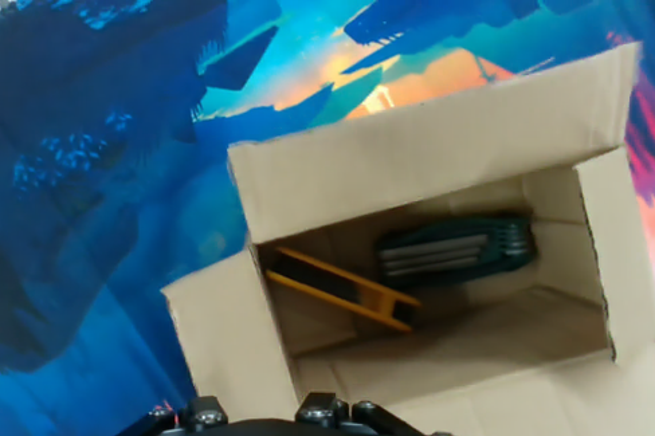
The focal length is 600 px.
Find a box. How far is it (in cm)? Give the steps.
Pixel: (533, 369)
Edges: (190, 366), (646, 248)
Span in the image = √((646 - 190)² + (366 - 248)²) = 471 px
Actual span ≈ 24.8 cm
Distance = focal length × actual span / span in the image = 600 × 24.8 / 471 = 31.6 cm
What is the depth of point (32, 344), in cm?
47.0
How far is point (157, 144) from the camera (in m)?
0.459
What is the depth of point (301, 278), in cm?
44.6
